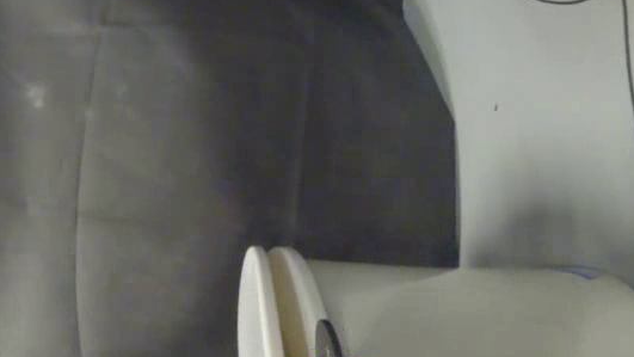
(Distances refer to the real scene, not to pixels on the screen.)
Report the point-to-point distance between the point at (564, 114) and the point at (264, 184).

40.8 cm

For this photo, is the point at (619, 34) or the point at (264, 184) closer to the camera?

the point at (619, 34)

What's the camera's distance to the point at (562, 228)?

32.1 cm

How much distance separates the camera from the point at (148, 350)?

50.3 cm

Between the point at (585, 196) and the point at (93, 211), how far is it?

61.1 cm

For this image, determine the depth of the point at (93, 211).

49.3 cm

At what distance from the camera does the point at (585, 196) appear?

29.6 cm

